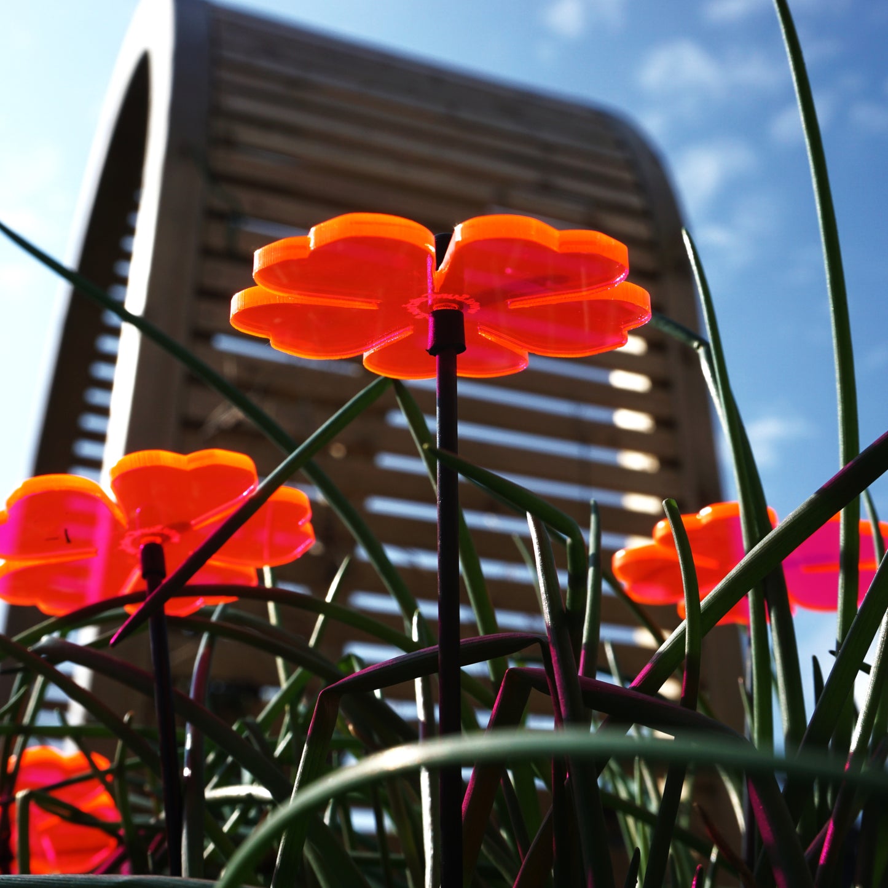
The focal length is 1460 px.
How long is the orange acrylic flower @ <472, 277> physically?
Answer:
I'd guess 9.0 cm.
I'm about to grab the sunlit grass blade @ <754, 536>. How wide is it?
Answer:
0.6 cm wide.
Give me the direct distance from the orange acrylic flower @ <472, 277> to the metal rod shaft @ <165, 710>.
Answer:
The distance is about 11.7 cm.
